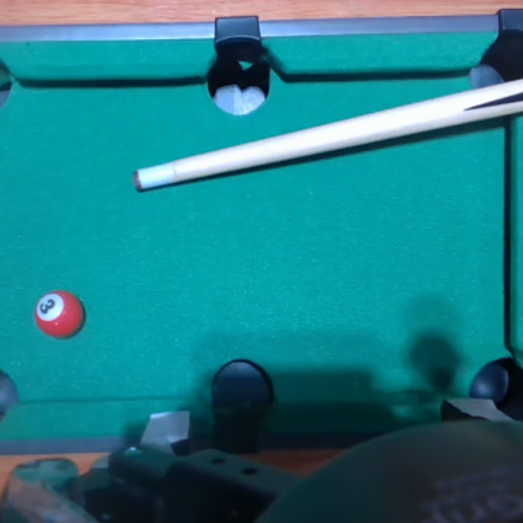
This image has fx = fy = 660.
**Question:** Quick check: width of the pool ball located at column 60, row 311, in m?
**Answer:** 0.026

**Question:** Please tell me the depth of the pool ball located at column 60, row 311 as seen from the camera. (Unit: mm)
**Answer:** 348

